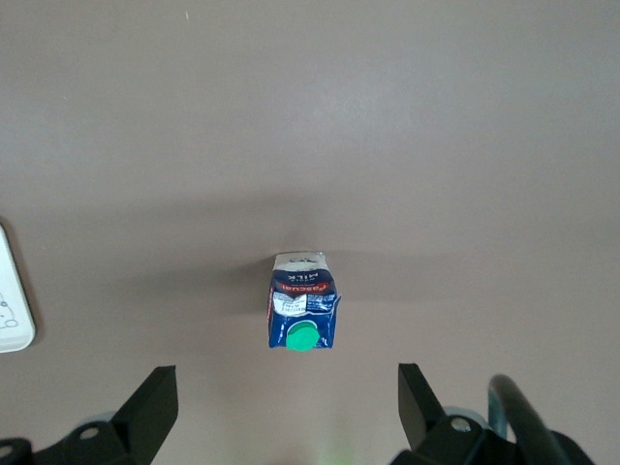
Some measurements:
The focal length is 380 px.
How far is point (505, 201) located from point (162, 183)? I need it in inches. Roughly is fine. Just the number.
20
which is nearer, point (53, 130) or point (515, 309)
point (53, 130)
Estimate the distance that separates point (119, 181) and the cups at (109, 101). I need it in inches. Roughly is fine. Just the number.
no cups in view
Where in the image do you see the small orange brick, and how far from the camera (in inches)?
no small orange brick visible
